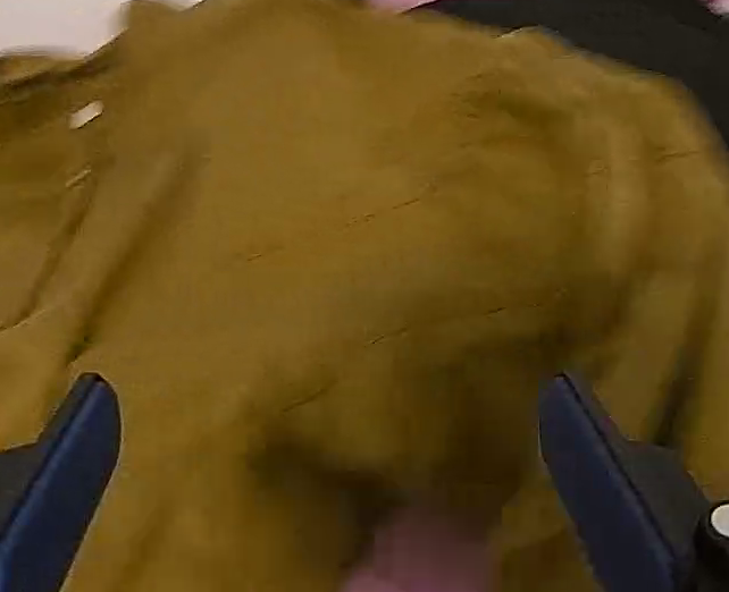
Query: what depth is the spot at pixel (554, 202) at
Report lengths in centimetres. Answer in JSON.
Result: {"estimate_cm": 25.2}
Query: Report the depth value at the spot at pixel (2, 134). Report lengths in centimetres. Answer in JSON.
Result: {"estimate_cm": 43.3}
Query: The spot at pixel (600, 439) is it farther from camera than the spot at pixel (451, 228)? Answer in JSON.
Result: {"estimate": false}
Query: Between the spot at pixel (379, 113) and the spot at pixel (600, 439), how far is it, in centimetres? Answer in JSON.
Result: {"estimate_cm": 24.2}
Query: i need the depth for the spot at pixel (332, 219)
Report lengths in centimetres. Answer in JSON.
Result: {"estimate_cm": 29.8}
